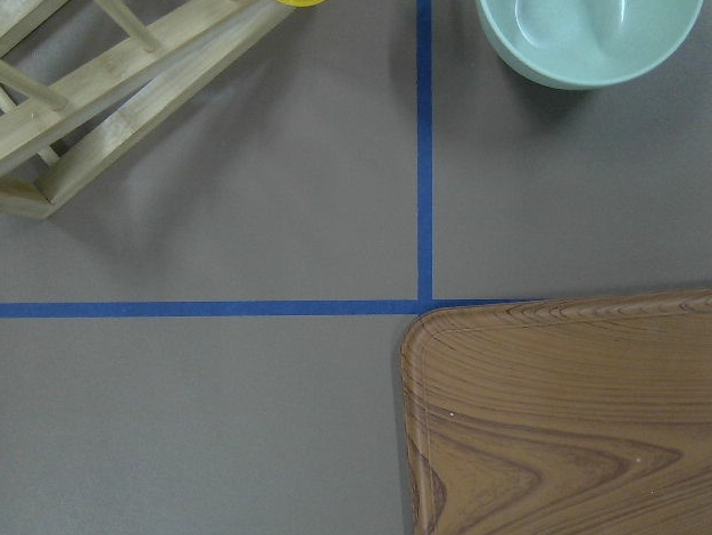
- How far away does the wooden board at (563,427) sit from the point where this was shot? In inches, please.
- approx. 14.1 inches
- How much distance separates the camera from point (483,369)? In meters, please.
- approx. 0.357 meters
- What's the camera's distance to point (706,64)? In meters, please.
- approx. 0.367 meters
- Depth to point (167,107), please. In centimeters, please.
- approx. 35.3 centimeters
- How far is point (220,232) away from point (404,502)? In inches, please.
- approx. 8.9 inches
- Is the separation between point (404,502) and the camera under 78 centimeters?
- yep
